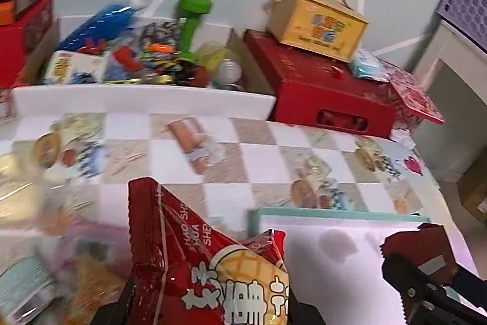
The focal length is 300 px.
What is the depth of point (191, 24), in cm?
57.6
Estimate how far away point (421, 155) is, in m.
1.171
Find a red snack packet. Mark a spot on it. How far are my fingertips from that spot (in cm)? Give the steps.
Where the fingertips would meet: at (203, 280), depth ≈ 13.1 cm
Red snack packet: at (209, 302), depth ≈ 8.4 cm
Ahead = object depth - fingertip depth = 8.4 - 13.1 = -4.7 cm
Right of the fingertips ≈ 0.2 cm
Down from the fingertips ≈ -0.6 cm
Distance = √(ahead² + right² + down²) = √((-4.7)² + 0.2² + (-0.6)²) = 4.7 cm
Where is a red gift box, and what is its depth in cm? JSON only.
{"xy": [2, 48], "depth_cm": 38.8}
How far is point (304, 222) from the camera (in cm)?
35.1
